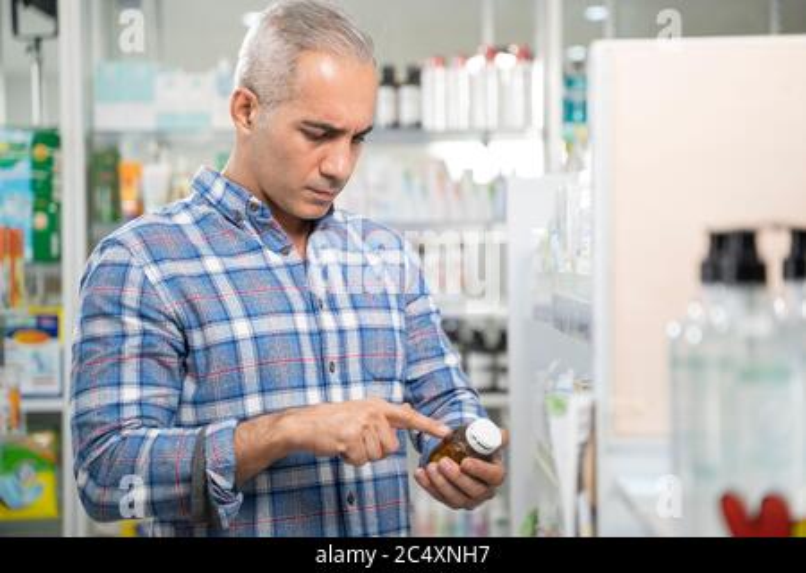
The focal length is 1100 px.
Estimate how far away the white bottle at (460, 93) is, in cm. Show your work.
Opposite edges: (457, 56), (459, 130)
Actual span ≈ 25.4 cm
Apparent span = sqrt((459 - 457)^2 + (130 - 56)^2) = 74 px
Distance from the camera = focal length * actual span / apparent span = 1100 * 25.4 / 74 = 377.6 cm
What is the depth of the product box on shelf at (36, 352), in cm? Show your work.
Opposite edges: (32, 310), (39, 397)
Actual span ≈ 28.6 cm
Apparent span = sqrt((39 - 32)^2 + (397 - 310)^2) = 87 px
Distance from the camera = focal length * actual span / apparent span = 1100 * 28.6 / 87 = 361.6 cm
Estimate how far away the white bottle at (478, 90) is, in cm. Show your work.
Opposite edges: (478, 53), (477, 130)
Actual span ≈ 26.4 cm
Apparent span = sqrt((478 - 477)^2 + (130 - 53)^2) = 77 px
Distance from the camera = focal length * actual span / apparent span = 1100 * 26.4 / 77 = 377.1 cm
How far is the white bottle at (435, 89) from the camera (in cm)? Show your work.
Opposite edges: (434, 56), (434, 131)
Actual span ≈ 25.4 cm
Apparent span = 131 - 56 = 75 px
Distance from the camera = focal length * actual span / apparent span = 1100 * 25.4 / 75 = 372.5 cm
